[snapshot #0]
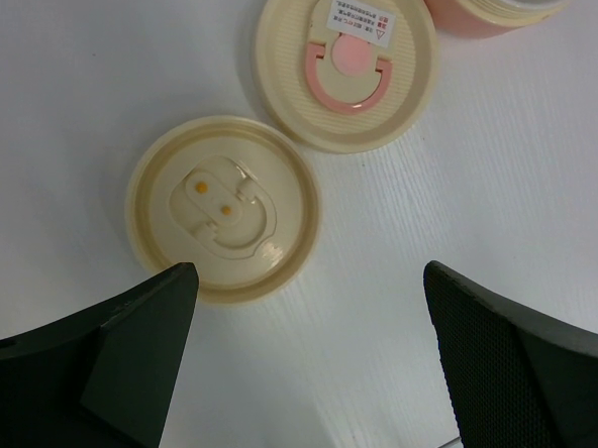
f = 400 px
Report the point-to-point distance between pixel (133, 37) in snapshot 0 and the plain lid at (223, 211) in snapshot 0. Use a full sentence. The distance from pixel (133, 37) in snapshot 0 to the plain lid at (223, 211) in snapshot 0 is 112 millimeters.
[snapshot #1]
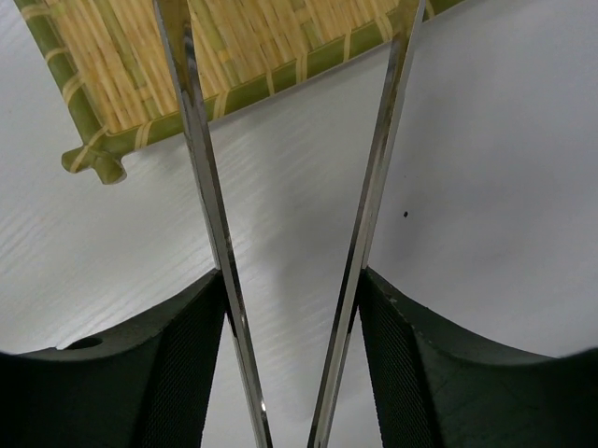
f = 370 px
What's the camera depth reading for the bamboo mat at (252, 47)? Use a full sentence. The depth at the bamboo mat at (252, 47) is 140 millimeters.
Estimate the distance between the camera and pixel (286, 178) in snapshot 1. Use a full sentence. The z-distance from the camera to pixel (286, 178) in snapshot 1 is 162 millimeters.
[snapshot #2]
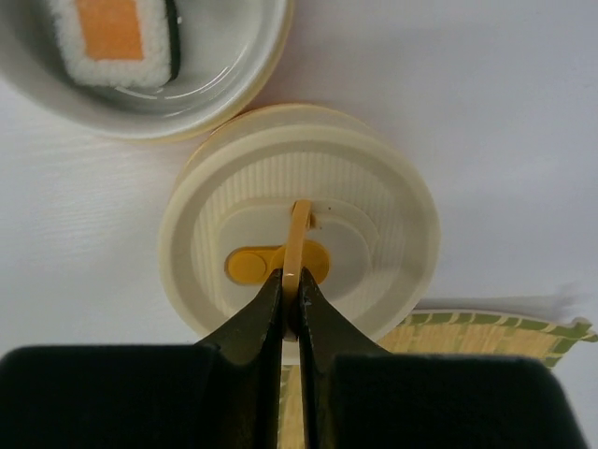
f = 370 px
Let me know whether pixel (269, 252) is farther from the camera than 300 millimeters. No
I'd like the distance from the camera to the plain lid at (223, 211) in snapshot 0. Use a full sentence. From where the picture was taken, the plain lid at (223, 211) in snapshot 0 is about 247 millimeters away.
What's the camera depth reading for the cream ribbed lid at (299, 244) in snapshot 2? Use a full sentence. The depth of the cream ribbed lid at (299, 244) in snapshot 2 is 136 millimeters.
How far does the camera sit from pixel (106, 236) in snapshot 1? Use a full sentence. Along the camera's viewing axis, pixel (106, 236) in snapshot 1 is 178 millimeters out.
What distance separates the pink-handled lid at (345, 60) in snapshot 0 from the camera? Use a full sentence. The pink-handled lid at (345, 60) in snapshot 0 is at a depth of 234 millimeters.
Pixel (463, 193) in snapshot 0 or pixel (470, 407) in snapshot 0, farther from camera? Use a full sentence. Out of pixel (463, 193) in snapshot 0 and pixel (470, 407) in snapshot 0, the one further from the camera is pixel (463, 193) in snapshot 0.
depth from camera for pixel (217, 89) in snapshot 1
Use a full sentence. In camera coordinates, pixel (217, 89) in snapshot 1 has a depth of 144 millimeters.
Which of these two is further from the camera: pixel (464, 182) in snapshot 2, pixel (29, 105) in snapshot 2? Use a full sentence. Between pixel (464, 182) in snapshot 2 and pixel (29, 105) in snapshot 2, the more distant from the lens is pixel (464, 182) in snapshot 2.
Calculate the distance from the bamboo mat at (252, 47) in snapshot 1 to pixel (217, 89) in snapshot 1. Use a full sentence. As the crow flies, the bamboo mat at (252, 47) in snapshot 1 to pixel (217, 89) in snapshot 1 is 21 millimeters.
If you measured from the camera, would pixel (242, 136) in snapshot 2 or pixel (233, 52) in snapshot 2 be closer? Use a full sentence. Between pixel (242, 136) in snapshot 2 and pixel (233, 52) in snapshot 2, the one more in the foreground is pixel (242, 136) in snapshot 2.
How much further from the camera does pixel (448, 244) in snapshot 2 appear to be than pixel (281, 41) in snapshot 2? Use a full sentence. The camera's distance to pixel (448, 244) in snapshot 2 is greater than its distance to pixel (281, 41) in snapshot 2 by 69 millimeters.
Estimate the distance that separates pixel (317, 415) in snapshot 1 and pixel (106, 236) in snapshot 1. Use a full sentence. As the crow flies, pixel (317, 415) in snapshot 1 to pixel (106, 236) in snapshot 1 is 147 millimeters.
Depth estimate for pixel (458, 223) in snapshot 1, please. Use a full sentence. In camera coordinates, pixel (458, 223) in snapshot 1 has a depth of 162 millimeters.
